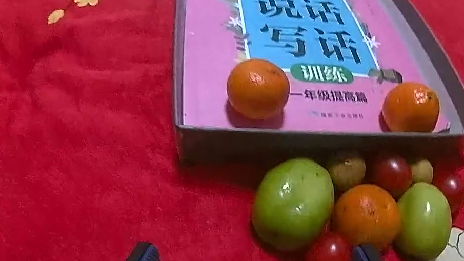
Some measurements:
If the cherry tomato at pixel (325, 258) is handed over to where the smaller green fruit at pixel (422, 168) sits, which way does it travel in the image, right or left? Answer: Right
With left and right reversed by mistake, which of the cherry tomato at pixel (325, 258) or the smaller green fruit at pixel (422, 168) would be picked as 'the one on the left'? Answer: The smaller green fruit
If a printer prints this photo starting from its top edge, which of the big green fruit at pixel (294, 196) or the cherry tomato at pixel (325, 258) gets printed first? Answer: The big green fruit
